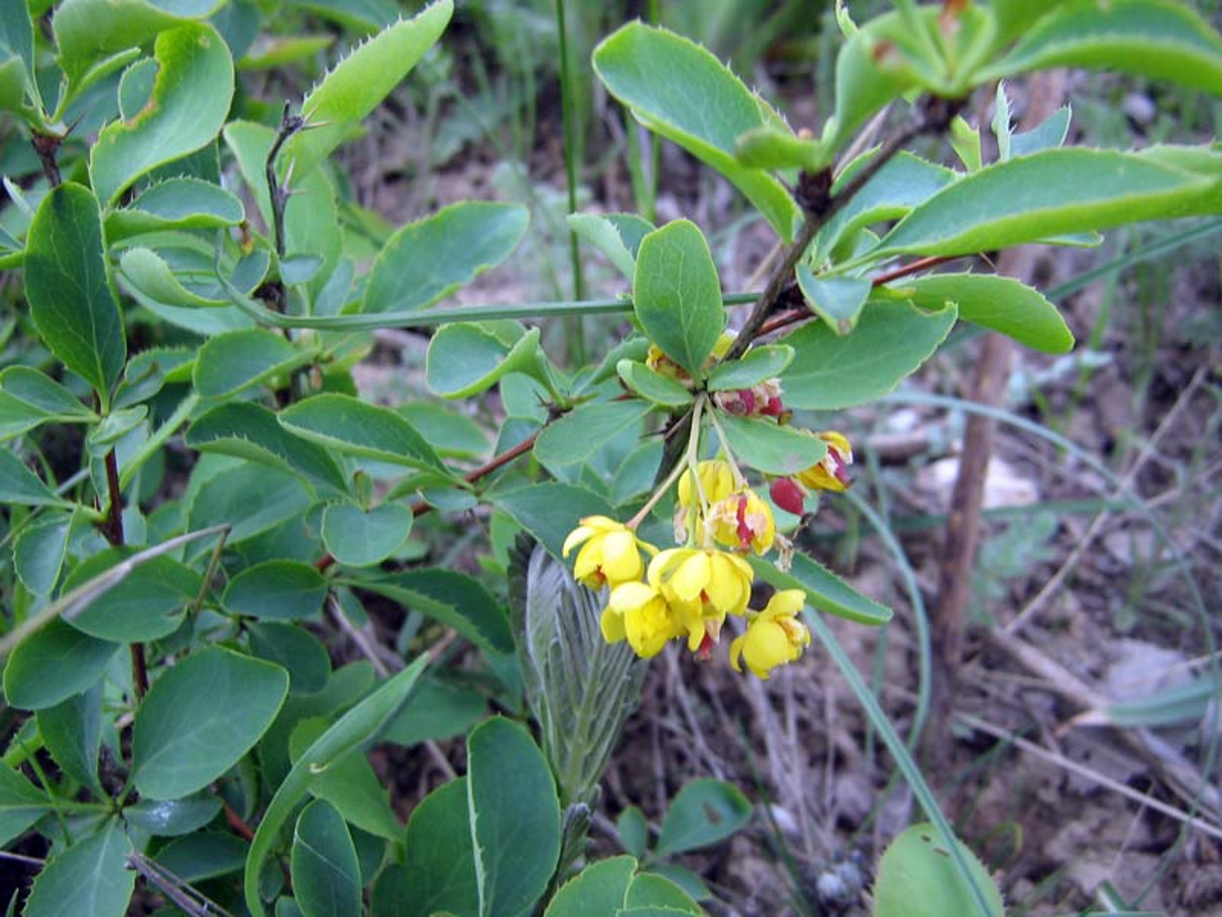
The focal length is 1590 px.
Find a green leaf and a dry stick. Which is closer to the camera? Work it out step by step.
Green leaf: at (74, 288), depth ~ 21.5 cm
Dry stick: at (975, 474), depth ~ 31.5 cm
Comparison: 21.5 < 31.5
Answer: green leaf
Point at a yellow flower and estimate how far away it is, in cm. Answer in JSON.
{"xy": [701, 589], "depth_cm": 19.0}
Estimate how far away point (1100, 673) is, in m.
0.323
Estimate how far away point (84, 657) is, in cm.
21.8
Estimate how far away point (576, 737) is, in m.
0.224
